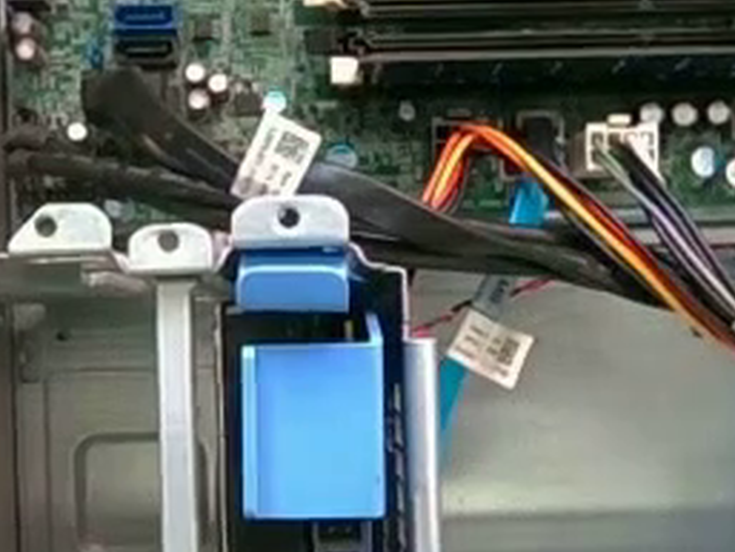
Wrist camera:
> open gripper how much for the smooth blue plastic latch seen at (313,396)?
The smooth blue plastic latch seen at (313,396): about 2.1 centimetres.
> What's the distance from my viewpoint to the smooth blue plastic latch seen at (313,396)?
Somewhere near 16.9 centimetres.
